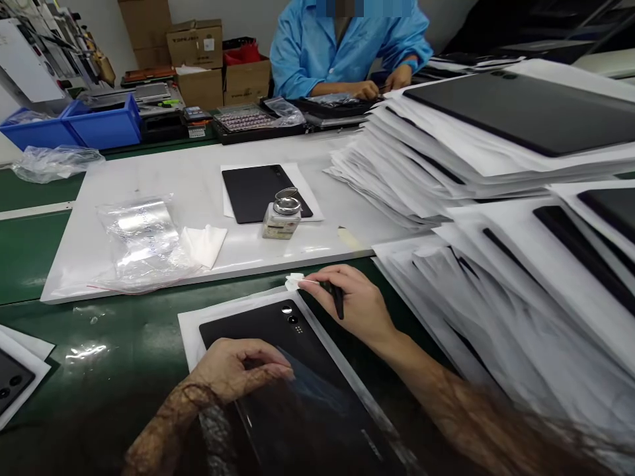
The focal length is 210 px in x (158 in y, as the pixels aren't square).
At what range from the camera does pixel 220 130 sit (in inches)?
24.08

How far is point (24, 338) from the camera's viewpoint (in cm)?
17.0

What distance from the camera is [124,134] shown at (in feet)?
1.582

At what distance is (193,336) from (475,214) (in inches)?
15.39

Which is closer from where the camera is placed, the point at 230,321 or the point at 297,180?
the point at 230,321

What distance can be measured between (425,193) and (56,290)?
63.1cm

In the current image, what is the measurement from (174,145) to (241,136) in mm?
244

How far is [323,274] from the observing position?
1.065 ft

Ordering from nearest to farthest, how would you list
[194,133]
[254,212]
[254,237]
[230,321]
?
[230,321]
[254,237]
[254,212]
[194,133]

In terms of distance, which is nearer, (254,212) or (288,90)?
(254,212)

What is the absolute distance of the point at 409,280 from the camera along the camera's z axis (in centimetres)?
42.1

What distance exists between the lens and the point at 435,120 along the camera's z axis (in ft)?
1.324

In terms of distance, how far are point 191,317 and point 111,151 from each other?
0.777 m

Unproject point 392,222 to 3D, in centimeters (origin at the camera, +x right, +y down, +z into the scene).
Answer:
(12.8, -4.2, 52.4)

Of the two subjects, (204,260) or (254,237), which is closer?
(204,260)

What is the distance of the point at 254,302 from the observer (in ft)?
1.095

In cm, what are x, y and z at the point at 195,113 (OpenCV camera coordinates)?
(-44.6, -67.8, 72.8)

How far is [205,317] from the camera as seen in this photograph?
0.947 ft

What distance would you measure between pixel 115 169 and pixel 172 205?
296mm

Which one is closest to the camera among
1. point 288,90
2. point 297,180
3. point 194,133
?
point 297,180

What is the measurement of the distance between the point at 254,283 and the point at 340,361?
0.172m

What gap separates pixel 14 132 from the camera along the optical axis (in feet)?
0.908

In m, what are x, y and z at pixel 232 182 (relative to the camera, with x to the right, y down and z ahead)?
(-0.188, -0.181, 0.485)
